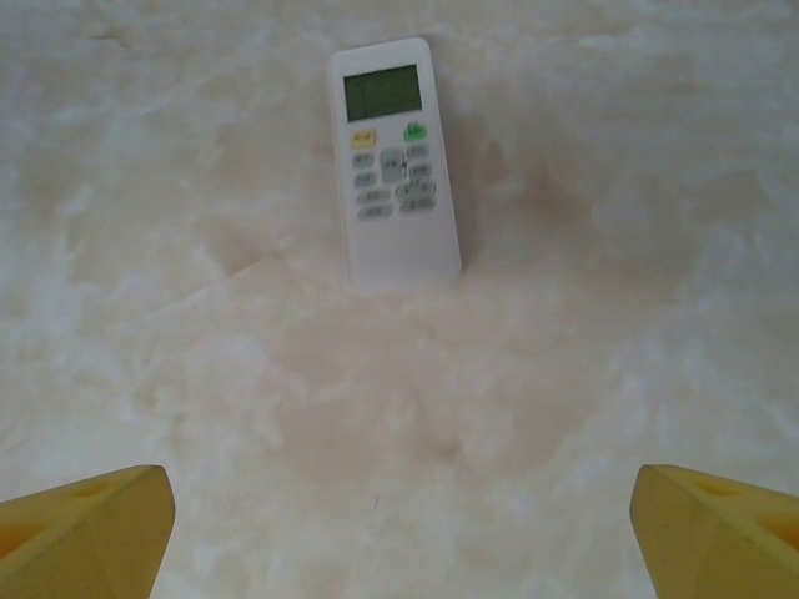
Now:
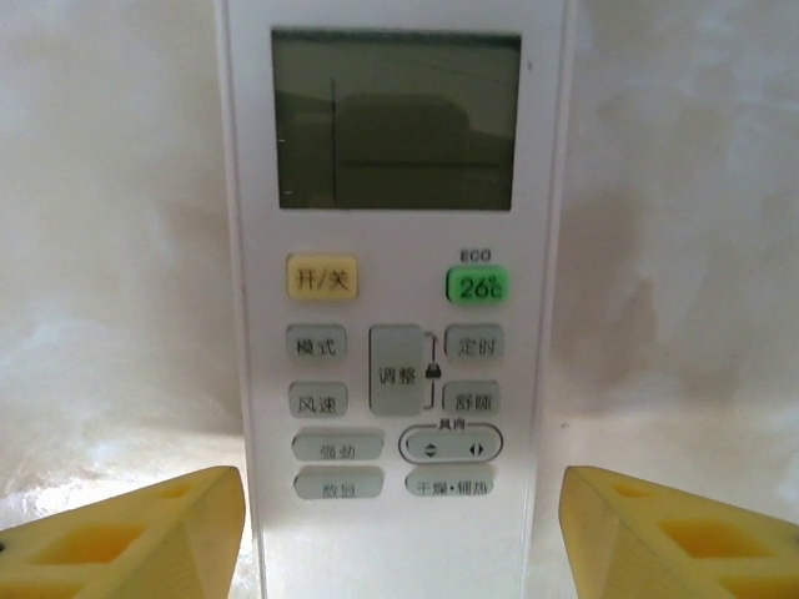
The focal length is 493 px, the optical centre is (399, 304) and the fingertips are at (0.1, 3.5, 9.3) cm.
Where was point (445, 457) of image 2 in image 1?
[412, 193]
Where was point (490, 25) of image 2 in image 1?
[406, 63]
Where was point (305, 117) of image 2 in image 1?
[354, 96]
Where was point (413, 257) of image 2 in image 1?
[395, 128]
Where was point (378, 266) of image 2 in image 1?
[381, 131]
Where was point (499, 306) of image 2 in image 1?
[424, 137]
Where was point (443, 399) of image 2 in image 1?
[410, 173]
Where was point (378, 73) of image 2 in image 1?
[375, 80]
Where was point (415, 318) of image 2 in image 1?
[395, 146]
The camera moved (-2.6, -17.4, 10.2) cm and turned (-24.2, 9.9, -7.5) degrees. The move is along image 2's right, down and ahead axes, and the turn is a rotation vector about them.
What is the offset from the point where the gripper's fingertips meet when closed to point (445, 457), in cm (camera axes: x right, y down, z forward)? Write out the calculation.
Same point in image 1: (412, 193)
Lens distortion: small
Corrected for the turn = (412, 193) rotated by (24.2, -9.9, 7.5) degrees = (352, -71)
Shift in y = -71 - 457 = -528 px
Pixels from centre = -71 - 304 = -375 px
Depth = (focal length * move down - pixels from centre * move ahead) / shift = (493 * (-17.4) - (-375) * 10.2) / (-528) = (-8578.2 - (-3825)) / (-528) = -4753.2 / (-528) = 9.0 cm
Right of the camera = (x - centre x) * depth / focal length = (445 - 399) * 9.0 / 493 = 0.8 cm
Down from the camera = (y - centre y) * depth / focal length = (457 - 304) * 9.0 / 493 = 2.8 cm
Offset = (right, down, depth) - fingertips = (0.8, 2.8, 9.0) - (0.1, 3.5, 9.3) = (0.7, -0.7, -0.3) cm
Between the fingers? yes
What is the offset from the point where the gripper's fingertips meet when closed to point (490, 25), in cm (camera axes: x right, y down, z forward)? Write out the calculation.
Same point in image 1: (406, 63)
Lens distortion: small
Corrected for the turn = (406, 63) rotated by (24.2, -9.9, 7.5) degrees = (367, -294)
Shift in y = -294 - 25 = -319 px
Pixels from centre = -294 - 304 = -598 px
Depth = (focal length * move down - pixels from centre * move ahead) / shift = (493 * (-17.4) - (-598) * 10.2) / (-319) = (-8578.2 - (-6099.6)) / (-319) = -2478.6 / (-319) = 7.8 cm
Right of the camera = (x - centre x) * depth / focal length = (490 - 399) * 7.8 / 493 = 1.4 cm
Down from the camera = (y - centre y) * depth / focal length = (25 - 304) * 7.8 / 493 = -4.4 cm
Offset = (right, down, depth) - fingertips = (1.4, -4.4, 7.8) - (0.1, 3.5, 9.3) = (1.3, -7.9, -1.5) cm
Between the fingers? no
